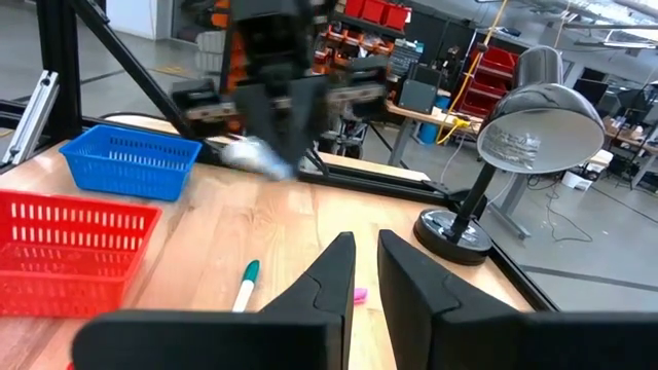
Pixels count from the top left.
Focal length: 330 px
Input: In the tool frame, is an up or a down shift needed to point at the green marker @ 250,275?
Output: down
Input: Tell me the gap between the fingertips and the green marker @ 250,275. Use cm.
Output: 28.6
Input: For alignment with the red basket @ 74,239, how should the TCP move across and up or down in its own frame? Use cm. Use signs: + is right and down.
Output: (-27.6, 11.6)
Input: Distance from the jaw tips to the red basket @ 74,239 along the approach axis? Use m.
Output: 0.202
